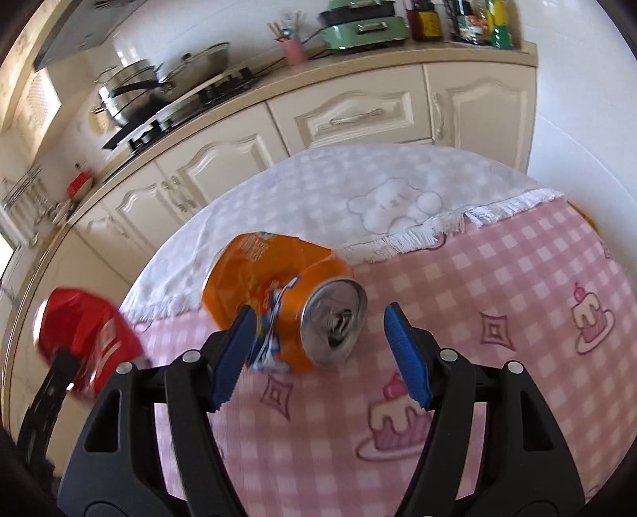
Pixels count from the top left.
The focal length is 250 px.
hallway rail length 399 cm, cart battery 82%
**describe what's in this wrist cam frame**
A black gripper with blue fingertips faces a crumpled orange can on a table with pink checked and white fringed cloths, with a red object to the left and a kitchen counter with cream cabinets, pans and bottles behind.

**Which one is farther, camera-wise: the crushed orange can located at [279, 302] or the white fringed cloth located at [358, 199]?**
the white fringed cloth

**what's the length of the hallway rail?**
399 cm

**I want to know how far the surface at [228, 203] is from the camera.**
0.312 meters

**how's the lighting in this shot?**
Bright and fairly even

